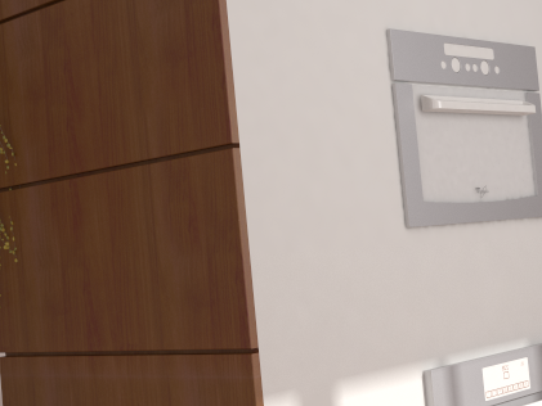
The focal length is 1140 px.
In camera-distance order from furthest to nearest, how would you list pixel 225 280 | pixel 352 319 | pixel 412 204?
pixel 412 204, pixel 352 319, pixel 225 280

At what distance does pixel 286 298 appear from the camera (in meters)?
2.28

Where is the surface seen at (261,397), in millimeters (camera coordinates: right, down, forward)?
(-17, 377, 2208)

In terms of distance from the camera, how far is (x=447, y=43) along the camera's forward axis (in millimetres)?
2735

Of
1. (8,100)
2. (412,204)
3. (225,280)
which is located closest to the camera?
(225,280)

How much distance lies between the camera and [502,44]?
291 cm

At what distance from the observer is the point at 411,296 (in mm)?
2562

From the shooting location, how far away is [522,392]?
110 inches

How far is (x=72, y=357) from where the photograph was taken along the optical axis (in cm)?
262

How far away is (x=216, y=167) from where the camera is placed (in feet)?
7.39

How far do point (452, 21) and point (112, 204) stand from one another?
95cm

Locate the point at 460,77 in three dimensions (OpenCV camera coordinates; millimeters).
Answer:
(461, -305, 2759)

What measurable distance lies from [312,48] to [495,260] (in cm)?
77

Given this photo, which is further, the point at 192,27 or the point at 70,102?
the point at 70,102

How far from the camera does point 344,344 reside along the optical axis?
7.84 ft

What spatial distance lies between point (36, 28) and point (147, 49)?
0.41 m

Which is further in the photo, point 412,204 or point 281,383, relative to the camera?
point 412,204

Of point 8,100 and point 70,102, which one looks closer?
point 70,102

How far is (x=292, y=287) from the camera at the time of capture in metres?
2.30

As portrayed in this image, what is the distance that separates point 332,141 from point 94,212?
55cm

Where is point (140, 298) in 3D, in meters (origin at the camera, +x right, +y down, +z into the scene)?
(-0.27, 0.20, 2.43)

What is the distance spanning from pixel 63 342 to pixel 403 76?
0.99 m

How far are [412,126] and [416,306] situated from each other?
0.41 metres
